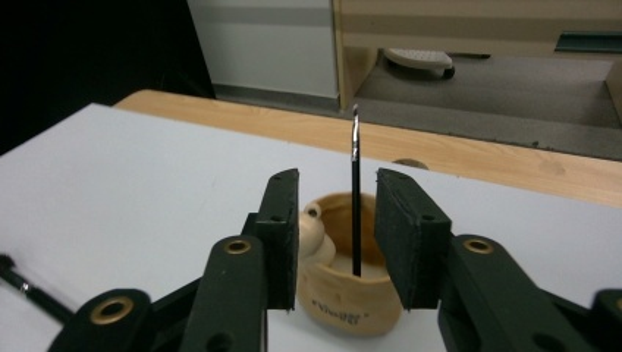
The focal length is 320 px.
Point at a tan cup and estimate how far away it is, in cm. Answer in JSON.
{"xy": [352, 302], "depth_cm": 19.0}
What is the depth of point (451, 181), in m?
0.326
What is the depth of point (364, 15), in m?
1.270
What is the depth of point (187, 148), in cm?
42.2
